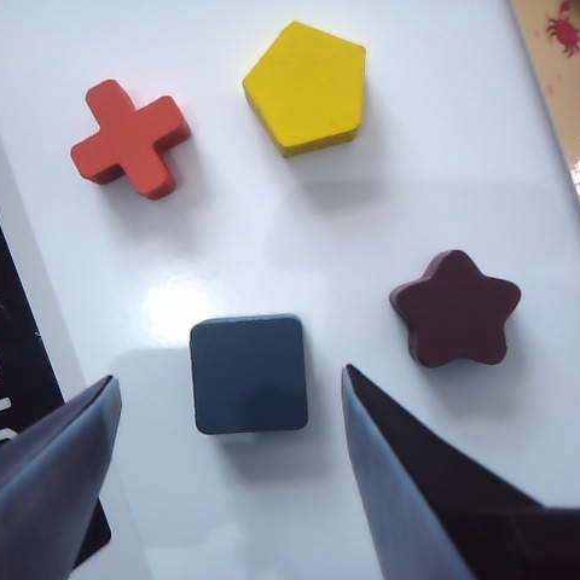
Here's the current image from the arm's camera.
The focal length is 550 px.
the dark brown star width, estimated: 0.03 meters.
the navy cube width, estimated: 0.03 meters.
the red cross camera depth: 0.16 meters.
